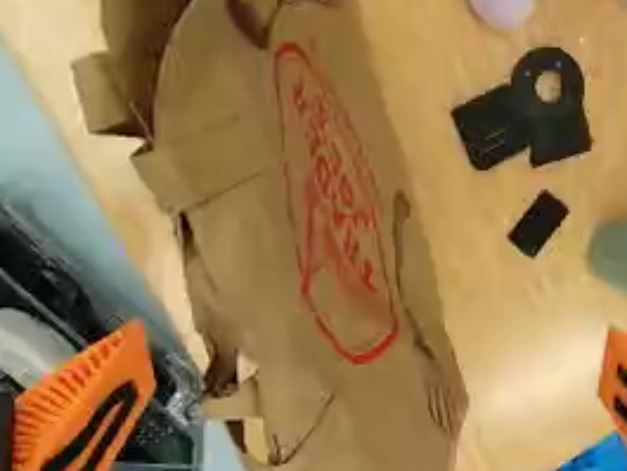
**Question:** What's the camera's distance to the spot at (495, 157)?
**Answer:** roughly 51.4 cm

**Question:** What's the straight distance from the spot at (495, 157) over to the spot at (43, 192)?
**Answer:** roughly 89.9 cm

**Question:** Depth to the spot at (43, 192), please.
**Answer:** roughly 111.3 cm

